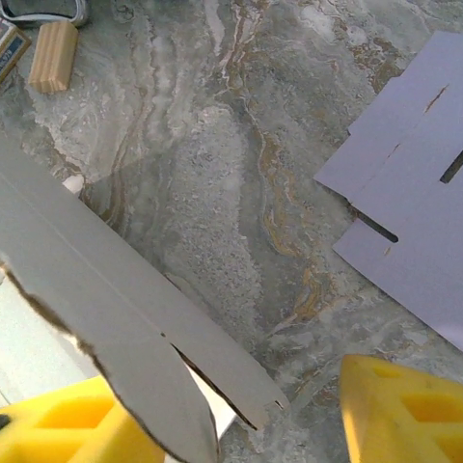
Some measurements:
<question>Which side of the image should the block at pixel x=57, y=39 move toward to become horizontally centred?</question>
<answer>Right.</answer>
<question>Is the block at pixel x=57, y=39 less than 1 centimeter in width?</question>
<answer>No.</answer>
